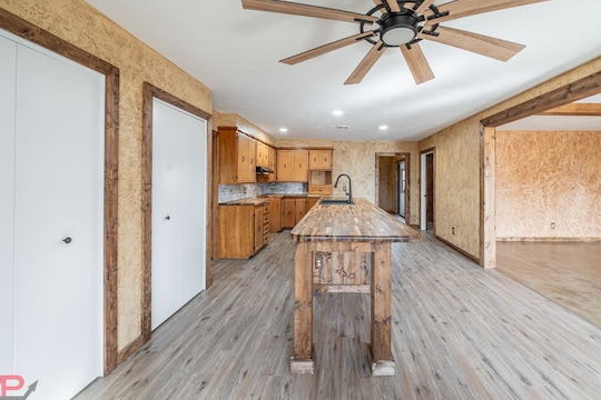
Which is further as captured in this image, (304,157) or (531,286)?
(304,157)

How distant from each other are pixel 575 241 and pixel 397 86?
241 inches

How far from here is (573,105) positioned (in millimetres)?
3414

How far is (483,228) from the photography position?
3.85m

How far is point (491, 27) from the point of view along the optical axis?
5.70 ft

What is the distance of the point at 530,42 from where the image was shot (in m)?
1.92

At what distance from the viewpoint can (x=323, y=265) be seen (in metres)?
2.16

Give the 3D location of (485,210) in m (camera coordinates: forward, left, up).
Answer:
(3.80, -2.89, -0.15)

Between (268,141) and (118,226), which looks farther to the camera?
(268,141)

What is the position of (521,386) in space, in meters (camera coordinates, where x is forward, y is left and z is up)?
(1.64, -1.44, -1.20)

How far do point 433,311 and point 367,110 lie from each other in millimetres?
2991

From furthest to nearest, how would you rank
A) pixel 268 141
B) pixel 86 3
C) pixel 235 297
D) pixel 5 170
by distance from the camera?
pixel 268 141 → pixel 235 297 → pixel 86 3 → pixel 5 170

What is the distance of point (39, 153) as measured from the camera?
145 cm

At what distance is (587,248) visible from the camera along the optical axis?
4933mm

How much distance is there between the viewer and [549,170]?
551 cm

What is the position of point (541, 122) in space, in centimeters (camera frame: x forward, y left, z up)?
(470, -478, 155)

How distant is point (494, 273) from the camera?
11.8ft

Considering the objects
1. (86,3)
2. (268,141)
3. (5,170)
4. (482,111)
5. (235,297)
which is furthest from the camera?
(268,141)

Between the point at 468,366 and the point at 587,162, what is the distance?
6.73 metres

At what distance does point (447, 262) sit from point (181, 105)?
4.44 meters

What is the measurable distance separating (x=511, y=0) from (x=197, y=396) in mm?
2765

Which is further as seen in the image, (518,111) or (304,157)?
(304,157)

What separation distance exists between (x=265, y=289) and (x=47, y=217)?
2.23 meters
